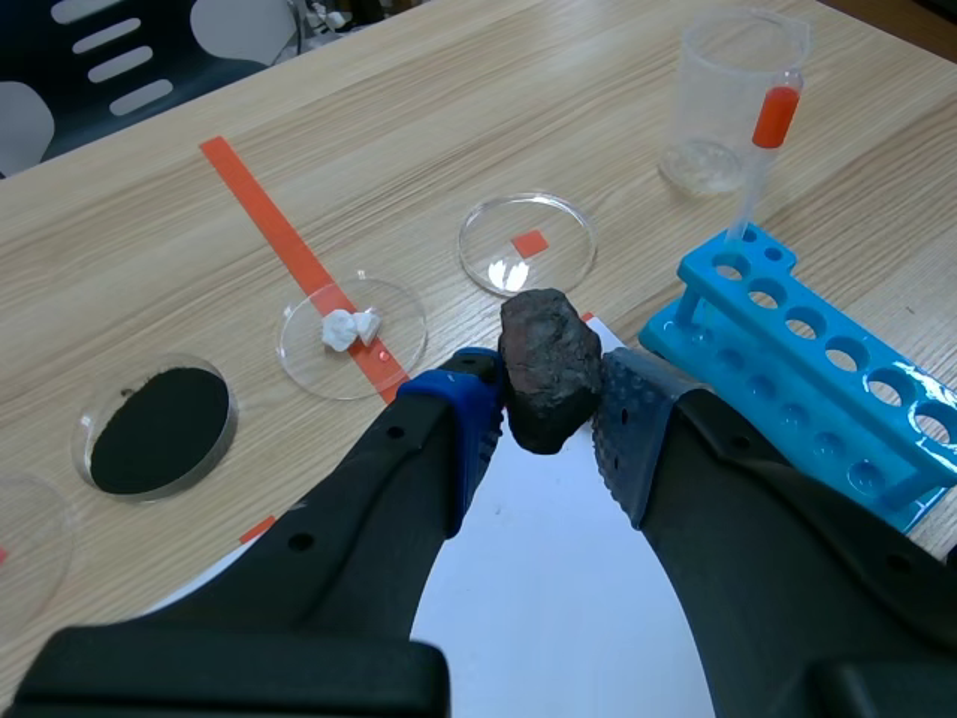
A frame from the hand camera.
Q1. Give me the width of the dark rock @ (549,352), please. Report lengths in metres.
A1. I'd estimate 0.023 metres.

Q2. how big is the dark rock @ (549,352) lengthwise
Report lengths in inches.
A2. Approximately 1.7 inches.

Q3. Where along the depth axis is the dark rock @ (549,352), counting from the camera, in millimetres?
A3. Depth: 142 millimetres.

